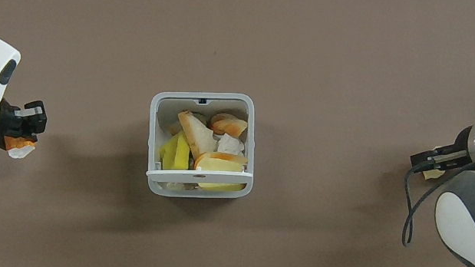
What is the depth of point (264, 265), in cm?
85.5
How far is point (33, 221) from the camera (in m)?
0.860
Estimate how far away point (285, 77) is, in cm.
89.8
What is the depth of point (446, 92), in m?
0.895
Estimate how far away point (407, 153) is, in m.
0.881
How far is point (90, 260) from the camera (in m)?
0.857
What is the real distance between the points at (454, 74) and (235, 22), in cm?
38.5
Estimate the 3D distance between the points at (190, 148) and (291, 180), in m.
0.181
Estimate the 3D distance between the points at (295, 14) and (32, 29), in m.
0.455
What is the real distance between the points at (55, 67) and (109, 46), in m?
0.098
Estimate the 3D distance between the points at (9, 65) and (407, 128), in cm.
63.6
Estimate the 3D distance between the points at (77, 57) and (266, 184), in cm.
38.8
